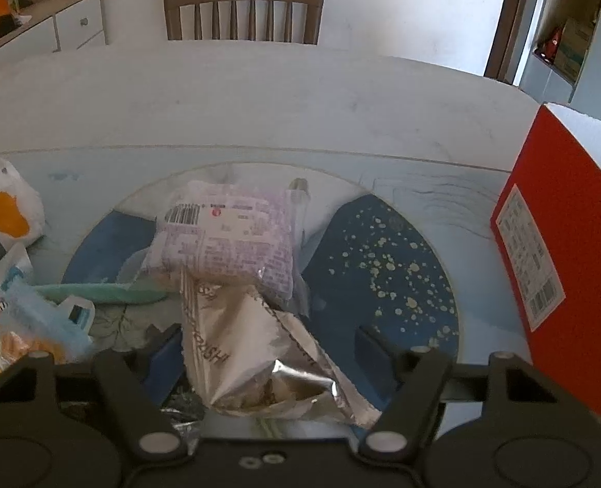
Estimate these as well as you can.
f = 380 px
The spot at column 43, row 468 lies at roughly 0.041 meters from the camera.
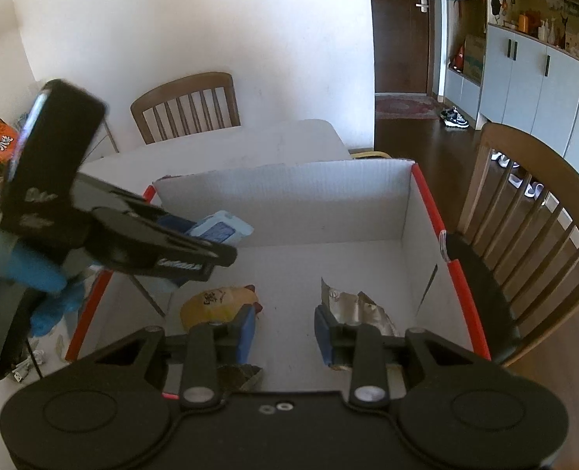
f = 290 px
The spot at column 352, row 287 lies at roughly 0.293 meters from the camera.
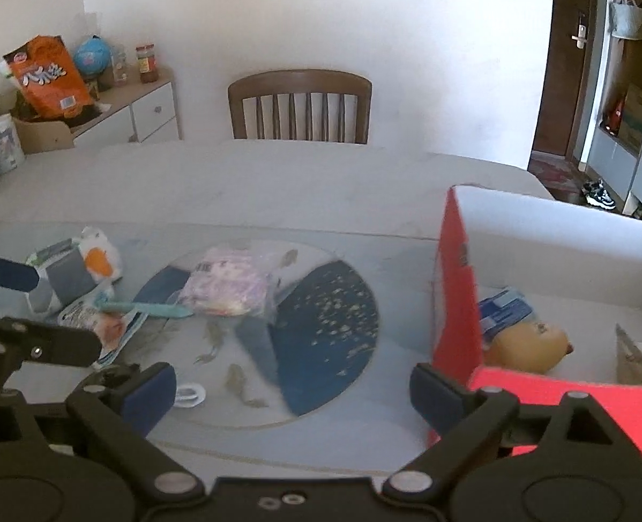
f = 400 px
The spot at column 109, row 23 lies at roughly 1.121 meters from the camera.
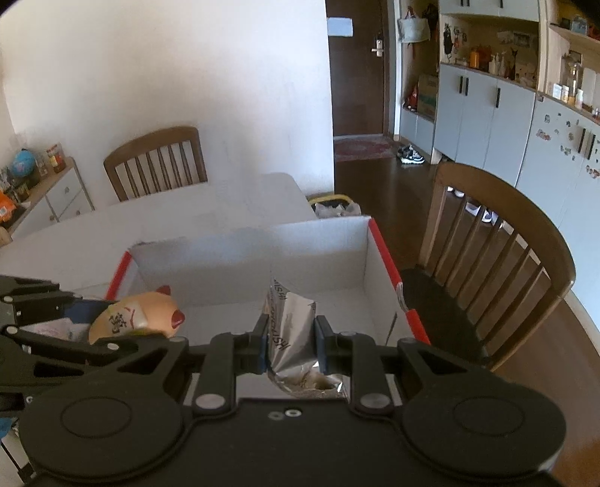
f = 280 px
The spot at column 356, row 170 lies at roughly 2.283 meters from the camera.
